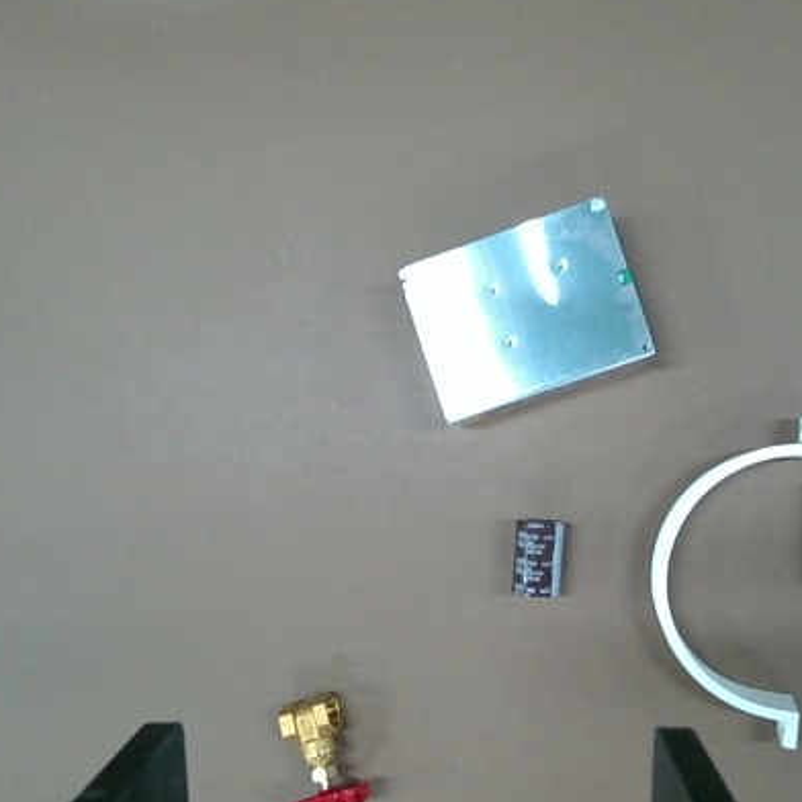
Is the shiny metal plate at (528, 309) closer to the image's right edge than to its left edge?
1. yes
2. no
1

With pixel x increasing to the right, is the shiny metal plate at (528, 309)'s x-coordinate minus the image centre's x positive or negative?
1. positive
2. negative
1

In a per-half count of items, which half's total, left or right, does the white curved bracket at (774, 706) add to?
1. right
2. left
1

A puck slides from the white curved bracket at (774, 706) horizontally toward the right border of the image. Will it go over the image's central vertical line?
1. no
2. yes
1

